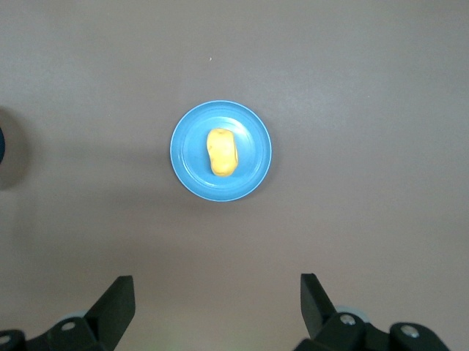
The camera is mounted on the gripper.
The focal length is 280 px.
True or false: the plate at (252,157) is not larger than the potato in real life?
false

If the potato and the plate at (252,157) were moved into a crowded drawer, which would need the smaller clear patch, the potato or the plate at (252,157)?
the potato

